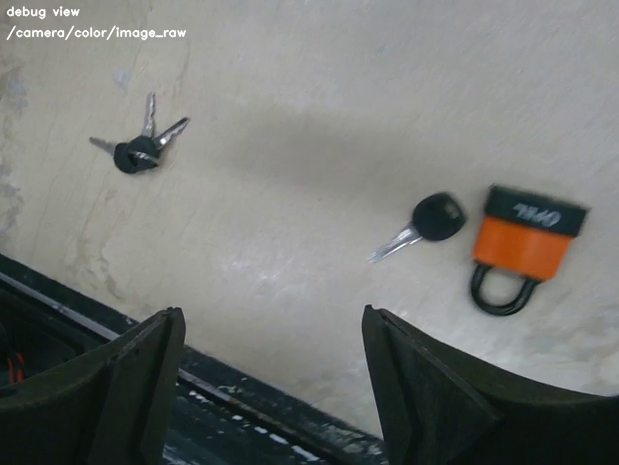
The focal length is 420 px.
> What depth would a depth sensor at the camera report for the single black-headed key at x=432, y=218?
roughly 25.2 cm
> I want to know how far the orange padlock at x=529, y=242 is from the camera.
roughly 22.4 cm
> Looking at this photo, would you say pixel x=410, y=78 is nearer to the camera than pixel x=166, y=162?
yes
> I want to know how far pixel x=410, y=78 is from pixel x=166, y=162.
roughly 17.6 cm
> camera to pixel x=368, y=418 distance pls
roughly 28.8 cm
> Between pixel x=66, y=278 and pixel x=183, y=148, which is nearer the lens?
pixel x=183, y=148
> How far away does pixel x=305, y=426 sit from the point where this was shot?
roughly 30.3 cm
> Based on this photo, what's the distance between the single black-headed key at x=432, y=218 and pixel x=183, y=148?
roughly 17.6 cm
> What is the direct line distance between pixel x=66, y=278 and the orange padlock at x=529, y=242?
roughly 34.9 cm
